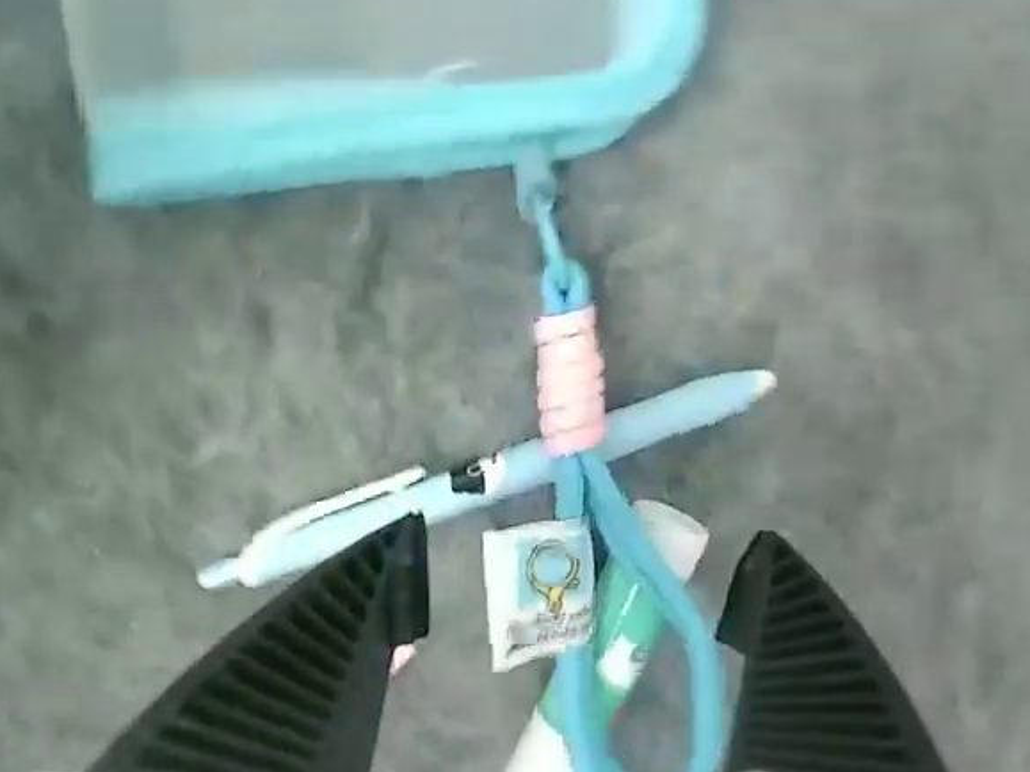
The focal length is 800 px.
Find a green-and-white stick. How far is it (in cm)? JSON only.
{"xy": [605, 685], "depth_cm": 19.7}
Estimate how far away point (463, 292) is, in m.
0.19
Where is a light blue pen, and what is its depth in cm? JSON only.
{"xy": [498, 472], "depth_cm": 19.5}
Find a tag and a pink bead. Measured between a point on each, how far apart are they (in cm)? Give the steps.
Tag: pixel (543, 596), depth ≈ 18.6 cm
Pink bead: pixel (570, 383), depth ≈ 17.8 cm
Offset in the image plane ≈ 5.0 cm
Depth offset = 18.6 - 17.8 = 0.8 cm
Total distance = √(offset in the image plane² + depth offset²) = √(5.0² + 0.8²) = 5.1 cm
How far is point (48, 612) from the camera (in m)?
0.20
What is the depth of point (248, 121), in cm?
17.3
